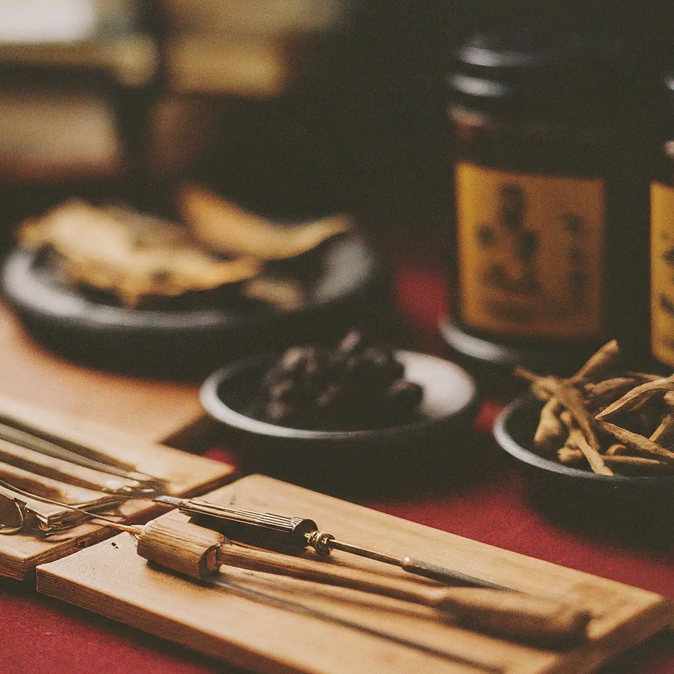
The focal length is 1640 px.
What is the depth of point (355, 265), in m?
0.883
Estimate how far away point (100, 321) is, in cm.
80.7
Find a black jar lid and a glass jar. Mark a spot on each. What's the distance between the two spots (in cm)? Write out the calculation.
Black jar lid: pixel (553, 73), depth ≈ 70.0 cm
Glass jar: pixel (548, 199), depth ≈ 71.5 cm
Gap across the image ≈ 5.2 cm
Depth gap = 71.5 - 70.0 = 1.5 cm
Straight-line distance = √(gap across the image² + depth gap²) = √(5.2² + 1.5²) = 5.4 cm
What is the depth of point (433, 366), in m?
0.748
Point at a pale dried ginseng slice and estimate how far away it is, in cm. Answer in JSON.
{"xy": [129, 253], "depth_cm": 87.3}
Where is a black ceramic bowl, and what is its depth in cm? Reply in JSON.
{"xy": [348, 447], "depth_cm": 65.7}
